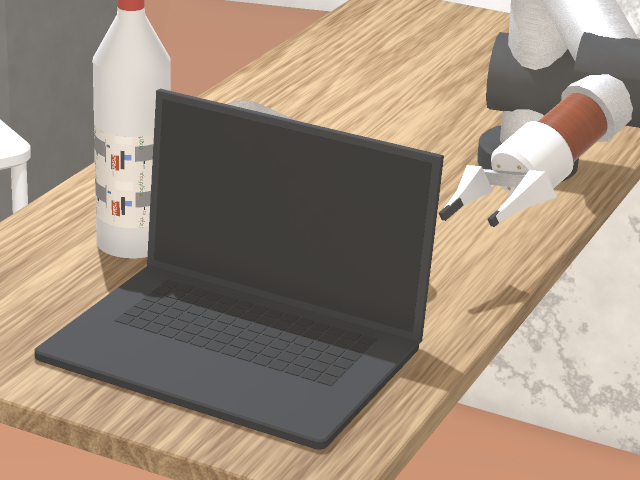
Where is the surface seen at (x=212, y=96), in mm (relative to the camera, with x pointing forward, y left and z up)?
(2491, 155, 207)

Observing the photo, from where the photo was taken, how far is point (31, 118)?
359.3 cm

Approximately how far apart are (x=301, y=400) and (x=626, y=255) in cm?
133.8

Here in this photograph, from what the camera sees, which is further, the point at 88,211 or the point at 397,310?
the point at 88,211

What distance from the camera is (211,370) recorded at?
178.3 cm

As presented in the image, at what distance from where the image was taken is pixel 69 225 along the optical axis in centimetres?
209.8

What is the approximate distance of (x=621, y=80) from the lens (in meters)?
1.980

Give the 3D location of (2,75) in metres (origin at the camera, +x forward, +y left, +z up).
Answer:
(3.486, 0.642, 0.333)

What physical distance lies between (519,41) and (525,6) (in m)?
0.053

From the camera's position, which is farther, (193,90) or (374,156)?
(193,90)

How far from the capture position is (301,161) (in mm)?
1854

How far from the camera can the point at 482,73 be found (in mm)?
2617

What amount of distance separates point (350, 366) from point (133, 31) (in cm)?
45.4

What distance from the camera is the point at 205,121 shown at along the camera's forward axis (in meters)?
1.895

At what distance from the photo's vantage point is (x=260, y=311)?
6.226ft

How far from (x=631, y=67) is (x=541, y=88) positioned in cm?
24.0

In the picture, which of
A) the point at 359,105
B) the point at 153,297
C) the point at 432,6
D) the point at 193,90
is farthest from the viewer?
the point at 193,90
